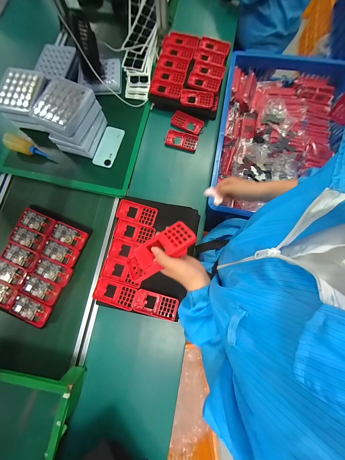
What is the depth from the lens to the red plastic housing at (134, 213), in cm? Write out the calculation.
Edges: (118, 207), (155, 218)
Physical size parallel to the image plane ~ 12.7 cm
Apparent size = sqrt((155 - 118)**2 + (218 - 207)**2) = 39 px
Focal length ~ 160 px
Depth = focal length * physical size / apparent size = 160 * 12.7 / 39 = 52.1 cm
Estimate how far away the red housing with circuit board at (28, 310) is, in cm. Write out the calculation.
Edges: (13, 302), (47, 319)
Physical size parallel to the image plane ~ 12.2 cm
Apparent size = sqrt((47 - 13)**2 + (319 - 302)**2) = 38 px
Depth = focal length * physical size / apparent size = 160 * 12.2 / 38 = 51.4 cm
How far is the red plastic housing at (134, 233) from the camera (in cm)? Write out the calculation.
Edges: (115, 226), (154, 236)
Physical size parallel to the image plane ~ 12.7 cm
Apparent size = sqrt((154 - 115)**2 + (236 - 226)**2) = 40 px
Depth = focal length * physical size / apparent size = 160 * 12.7 / 40 = 50.8 cm
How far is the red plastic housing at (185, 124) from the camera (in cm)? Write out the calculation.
Edges: (172, 116), (202, 129)
Physical size parallel to the image plane ~ 12.8 cm
Apparent size = sqrt((202 - 172)**2 + (129 - 116)**2) = 33 px
Depth = focal length * physical size / apparent size = 160 * 12.8 / 33 = 62.1 cm
